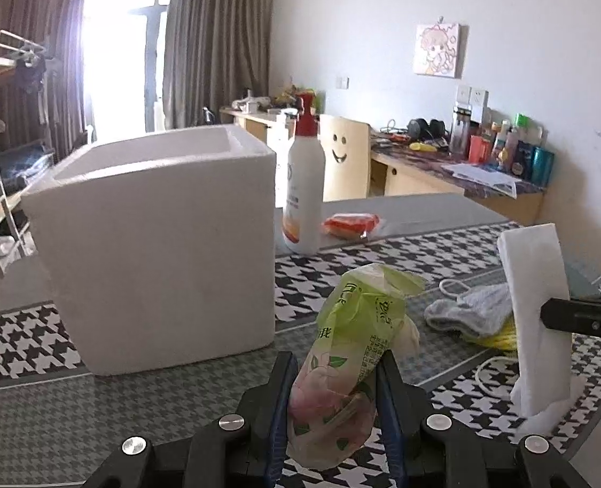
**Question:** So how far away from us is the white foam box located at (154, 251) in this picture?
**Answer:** Around 7.6 in.

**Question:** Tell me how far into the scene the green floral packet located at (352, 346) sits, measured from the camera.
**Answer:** Roughly 3.6 in.

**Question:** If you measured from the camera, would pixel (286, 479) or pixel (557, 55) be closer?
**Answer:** Pixel (286, 479).

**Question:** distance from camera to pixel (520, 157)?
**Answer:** Around 40.9 in.

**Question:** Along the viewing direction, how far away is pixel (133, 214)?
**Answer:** I'd estimate 7.0 in.

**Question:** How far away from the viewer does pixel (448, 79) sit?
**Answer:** Looks like 53.0 in.

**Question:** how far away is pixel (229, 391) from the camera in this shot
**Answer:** I'd say 8.8 in.

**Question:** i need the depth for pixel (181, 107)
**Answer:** It's roughly 125.3 in from the lens.

